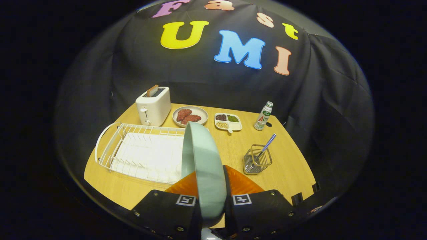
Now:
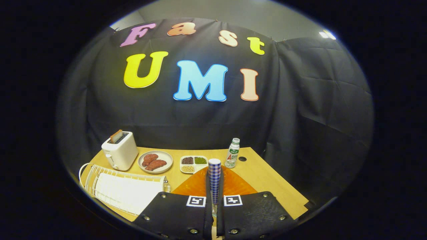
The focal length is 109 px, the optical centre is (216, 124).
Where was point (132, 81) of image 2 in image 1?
[170, 43]
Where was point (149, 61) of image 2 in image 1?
[189, 27]
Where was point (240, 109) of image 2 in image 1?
[272, 79]
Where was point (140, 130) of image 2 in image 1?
[176, 86]
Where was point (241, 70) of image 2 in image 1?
[276, 47]
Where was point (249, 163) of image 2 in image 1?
[274, 130]
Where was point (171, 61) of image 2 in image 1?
[212, 30]
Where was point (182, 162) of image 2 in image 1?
[217, 118]
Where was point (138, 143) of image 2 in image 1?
[172, 100]
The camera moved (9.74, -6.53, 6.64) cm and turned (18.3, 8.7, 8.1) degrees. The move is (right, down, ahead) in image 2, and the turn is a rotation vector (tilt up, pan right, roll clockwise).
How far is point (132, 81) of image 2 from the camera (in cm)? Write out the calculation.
Match in image 1: (170, 43)
Lens distortion: too large to triangulate
Depth by eye ≈ 48.8 cm
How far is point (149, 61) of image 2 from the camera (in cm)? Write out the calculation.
Match in image 1: (189, 27)
Lens distortion: too large to triangulate
Depth by eye ≈ 49.0 cm
